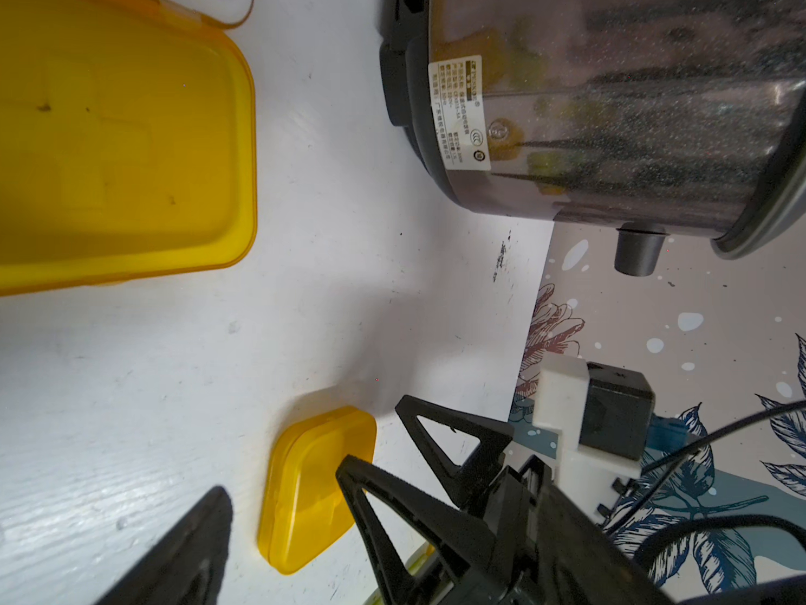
[INFO] EE vertical move in image to aim at the orange lid @ column 49, row 139: up
[INFO] side shift to align with the orange lid @ column 49, row 139: left: 8.5 cm
[INFO] the orange lid @ column 49, row 139 forward offset from the fingertips along the approach axis: 3.8 cm
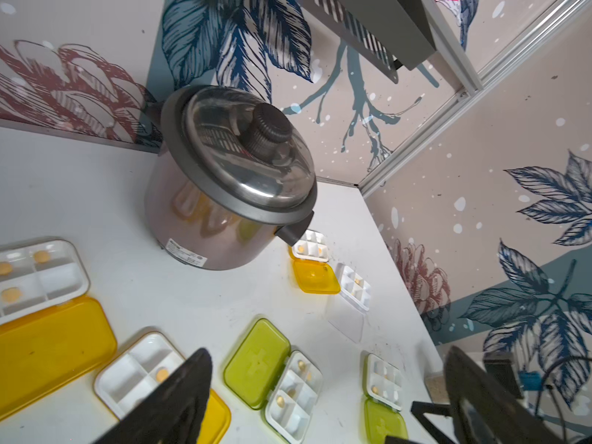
[INFO] EE vertical move in image to aim at the orange-yellow lid @ column 37, row 358: down
[INFO] side shift to align with the orange-yellow lid @ column 37, row 358: left: 27.1 cm
[INFO] the orange-yellow lid @ column 37, row 358 forward offset from the fingertips along the approach axis: 9.0 cm
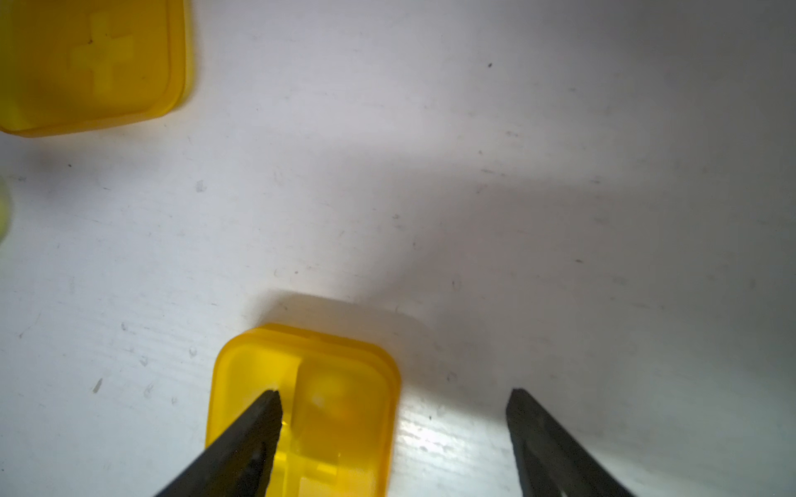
[INFO] side shift to align with the small orange pillbox @ column 336, row 413: left: 2.2 cm
